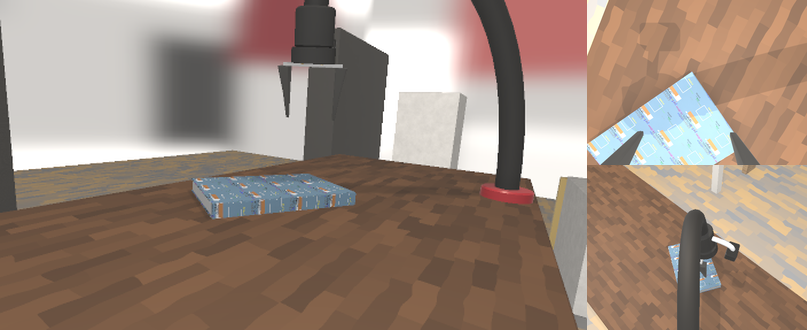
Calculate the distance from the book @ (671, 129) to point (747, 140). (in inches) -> 5.8 inches
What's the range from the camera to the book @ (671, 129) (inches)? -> 10.0 inches
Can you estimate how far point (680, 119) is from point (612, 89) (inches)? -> 5.5 inches
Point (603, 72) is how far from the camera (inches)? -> 10.4 inches
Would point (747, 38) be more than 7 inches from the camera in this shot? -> Yes
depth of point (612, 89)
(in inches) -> 10.6 inches
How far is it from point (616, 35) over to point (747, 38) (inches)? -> 9.2 inches
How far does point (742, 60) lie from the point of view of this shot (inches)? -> 10.2 inches
